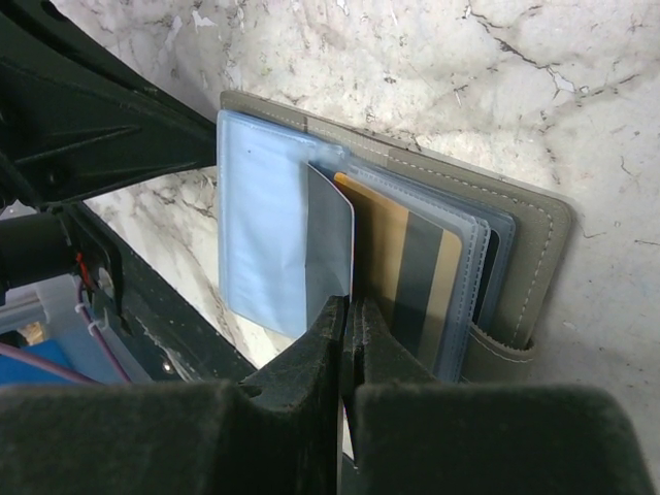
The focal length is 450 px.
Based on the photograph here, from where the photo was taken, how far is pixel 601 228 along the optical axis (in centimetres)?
10.4

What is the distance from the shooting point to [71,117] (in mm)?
188

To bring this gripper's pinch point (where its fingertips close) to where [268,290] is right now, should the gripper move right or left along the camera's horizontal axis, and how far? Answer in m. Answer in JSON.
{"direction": "left", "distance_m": 0.035}

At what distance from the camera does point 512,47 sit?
0.109m

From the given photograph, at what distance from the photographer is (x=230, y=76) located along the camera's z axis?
0.660 feet

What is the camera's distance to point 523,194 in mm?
117

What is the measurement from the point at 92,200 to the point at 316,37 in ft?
1.037

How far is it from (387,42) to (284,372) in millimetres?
104

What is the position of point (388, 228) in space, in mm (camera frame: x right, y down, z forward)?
(18, -6, 137)

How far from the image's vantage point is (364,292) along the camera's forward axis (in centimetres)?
15.3

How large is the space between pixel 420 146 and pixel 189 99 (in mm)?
145

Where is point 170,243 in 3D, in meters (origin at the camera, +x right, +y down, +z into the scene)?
(-0.103, -0.002, 0.304)

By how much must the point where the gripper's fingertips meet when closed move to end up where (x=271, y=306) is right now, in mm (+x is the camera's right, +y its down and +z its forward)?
(-34, 8, 59)

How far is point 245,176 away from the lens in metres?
0.190

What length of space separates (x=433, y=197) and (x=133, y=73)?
0.468 ft

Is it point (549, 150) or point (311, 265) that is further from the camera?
point (311, 265)

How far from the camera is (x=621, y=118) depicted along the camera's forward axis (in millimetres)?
95

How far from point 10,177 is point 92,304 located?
13.53 inches

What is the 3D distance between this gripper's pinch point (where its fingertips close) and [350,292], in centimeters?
0.8

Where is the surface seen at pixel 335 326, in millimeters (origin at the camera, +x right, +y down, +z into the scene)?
(2, 20, 112)

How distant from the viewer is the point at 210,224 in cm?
25.4

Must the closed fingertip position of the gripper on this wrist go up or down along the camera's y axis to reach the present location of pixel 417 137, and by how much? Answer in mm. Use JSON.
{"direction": "up", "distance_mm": 54}

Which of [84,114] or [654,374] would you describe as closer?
[654,374]

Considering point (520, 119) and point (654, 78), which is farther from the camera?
point (520, 119)

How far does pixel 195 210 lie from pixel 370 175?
0.495 ft

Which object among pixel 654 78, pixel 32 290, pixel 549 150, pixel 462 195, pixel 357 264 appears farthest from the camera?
pixel 32 290

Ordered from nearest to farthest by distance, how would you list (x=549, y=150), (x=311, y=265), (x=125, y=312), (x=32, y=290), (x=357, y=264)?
(x=549, y=150), (x=357, y=264), (x=311, y=265), (x=125, y=312), (x=32, y=290)
